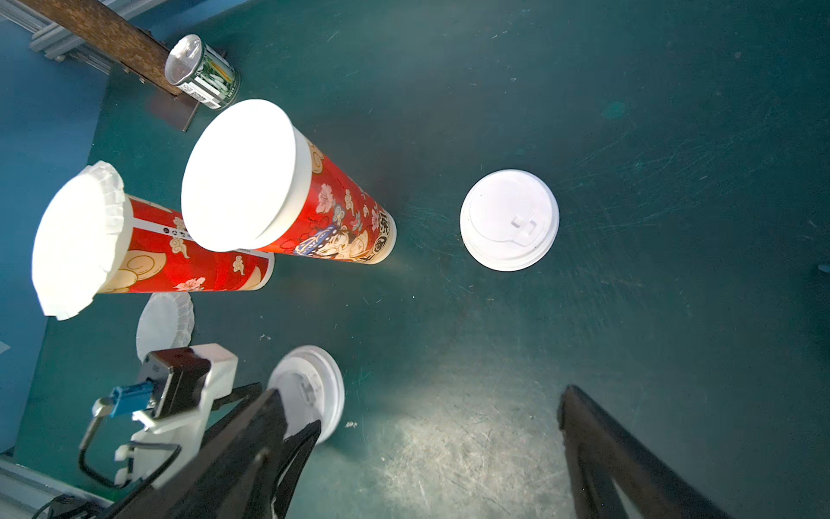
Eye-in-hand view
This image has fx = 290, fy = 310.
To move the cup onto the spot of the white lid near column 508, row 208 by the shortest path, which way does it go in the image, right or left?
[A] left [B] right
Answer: B
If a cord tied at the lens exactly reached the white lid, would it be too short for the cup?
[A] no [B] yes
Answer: A
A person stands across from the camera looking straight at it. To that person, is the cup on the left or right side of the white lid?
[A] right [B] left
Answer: A
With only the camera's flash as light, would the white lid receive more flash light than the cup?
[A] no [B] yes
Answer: A
